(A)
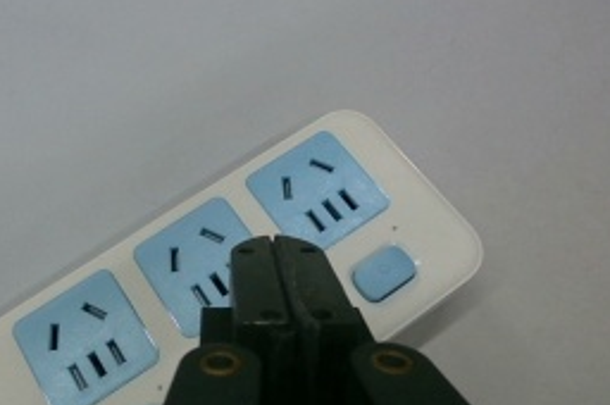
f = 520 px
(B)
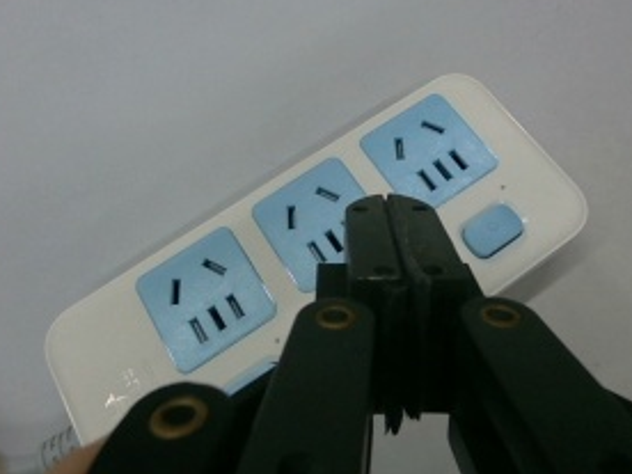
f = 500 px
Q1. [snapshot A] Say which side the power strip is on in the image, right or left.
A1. left

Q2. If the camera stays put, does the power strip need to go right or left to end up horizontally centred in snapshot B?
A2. right

